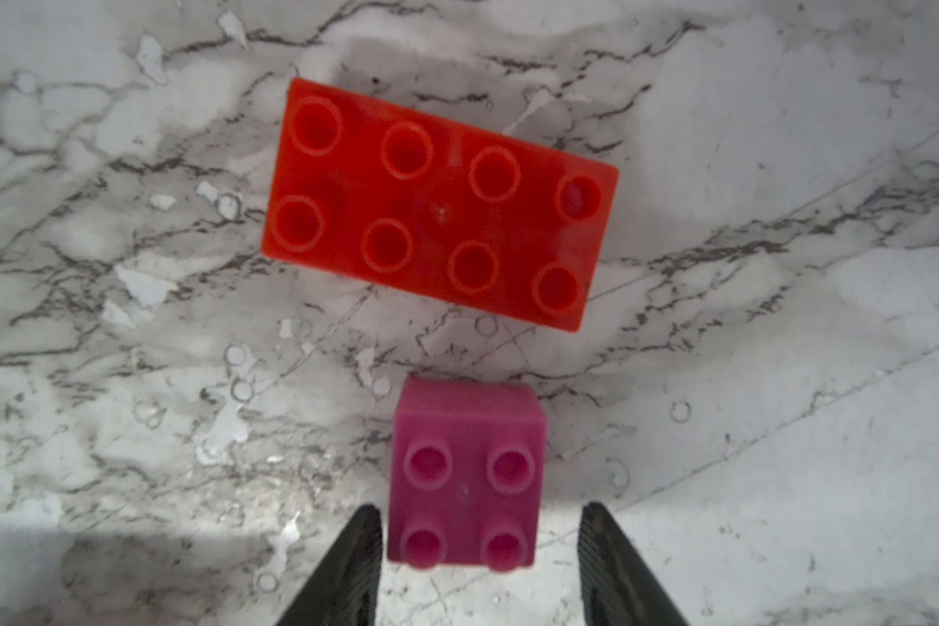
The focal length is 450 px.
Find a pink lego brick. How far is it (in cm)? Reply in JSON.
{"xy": [469, 432], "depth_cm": 9.0}
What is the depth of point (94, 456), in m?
0.106
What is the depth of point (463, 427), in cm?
8.9
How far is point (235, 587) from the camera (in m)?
0.112
